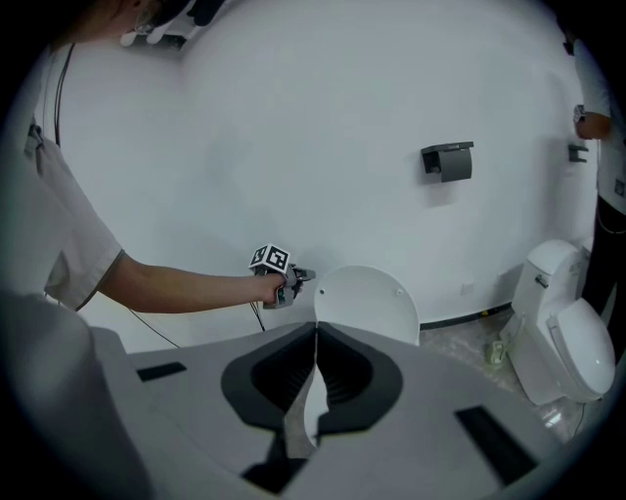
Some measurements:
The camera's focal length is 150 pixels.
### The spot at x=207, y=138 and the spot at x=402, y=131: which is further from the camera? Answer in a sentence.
In terms of distance to the camera, between the spot at x=207, y=138 and the spot at x=402, y=131 the larger belongs to the spot at x=207, y=138.

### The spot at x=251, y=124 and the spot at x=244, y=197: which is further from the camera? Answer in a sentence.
In terms of distance to the camera, between the spot at x=251, y=124 and the spot at x=244, y=197 the larger belongs to the spot at x=244, y=197.

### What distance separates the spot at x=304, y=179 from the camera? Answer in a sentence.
The estimated depth of the spot at x=304, y=179 from the camera is 0.620 m.

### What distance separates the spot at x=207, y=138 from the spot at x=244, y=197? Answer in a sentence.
The spot at x=207, y=138 and the spot at x=244, y=197 are 0.433 m apart.

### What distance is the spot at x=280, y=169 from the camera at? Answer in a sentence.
The camera is separated from the spot at x=280, y=169 by 0.625 m.

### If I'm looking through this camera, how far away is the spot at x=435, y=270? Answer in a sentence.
The z-distance from the camera to the spot at x=435, y=270 is 0.633 m.

